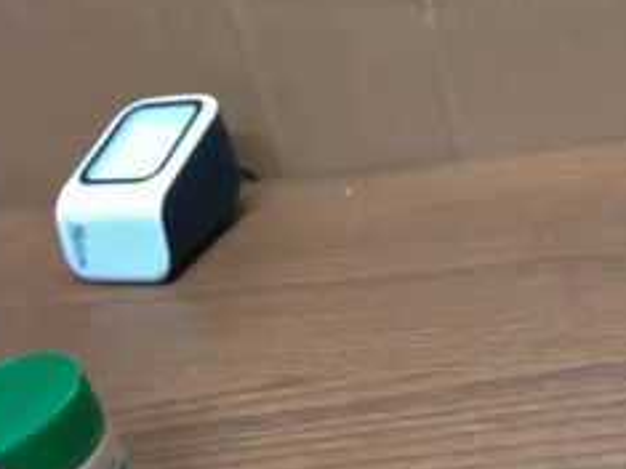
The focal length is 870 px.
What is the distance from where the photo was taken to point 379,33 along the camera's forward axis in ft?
2.06

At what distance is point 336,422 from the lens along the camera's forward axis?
41.7 cm

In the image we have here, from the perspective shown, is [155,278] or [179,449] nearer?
[179,449]

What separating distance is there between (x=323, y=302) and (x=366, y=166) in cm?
19.5

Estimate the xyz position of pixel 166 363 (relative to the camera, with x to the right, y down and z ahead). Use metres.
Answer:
(-0.079, 0.072, 0.510)

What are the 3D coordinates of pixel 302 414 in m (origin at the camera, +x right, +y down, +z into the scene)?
(-0.003, 0.086, 0.430)

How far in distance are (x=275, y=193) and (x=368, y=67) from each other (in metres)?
0.12

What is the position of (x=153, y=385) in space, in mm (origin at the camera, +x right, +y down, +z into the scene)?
(-83, 81, 494)

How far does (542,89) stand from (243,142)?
248 mm

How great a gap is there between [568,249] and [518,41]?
0.585 ft

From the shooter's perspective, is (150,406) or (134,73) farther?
(134,73)

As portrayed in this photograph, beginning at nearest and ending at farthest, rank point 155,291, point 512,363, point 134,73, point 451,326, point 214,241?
point 512,363 → point 451,326 → point 155,291 → point 214,241 → point 134,73

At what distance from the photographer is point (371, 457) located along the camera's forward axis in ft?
1.27

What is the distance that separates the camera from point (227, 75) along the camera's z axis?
690 mm

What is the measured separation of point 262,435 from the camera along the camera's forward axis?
0.42 m

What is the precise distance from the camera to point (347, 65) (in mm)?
649

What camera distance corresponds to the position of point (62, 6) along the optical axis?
712mm

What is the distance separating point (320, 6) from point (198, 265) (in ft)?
0.67

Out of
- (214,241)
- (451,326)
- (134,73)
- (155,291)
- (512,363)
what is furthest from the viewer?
(134,73)

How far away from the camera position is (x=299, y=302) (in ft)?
1.73

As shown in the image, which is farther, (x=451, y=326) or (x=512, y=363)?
(x=451, y=326)

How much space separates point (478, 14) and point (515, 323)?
0.25 meters

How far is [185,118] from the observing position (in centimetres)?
62.7
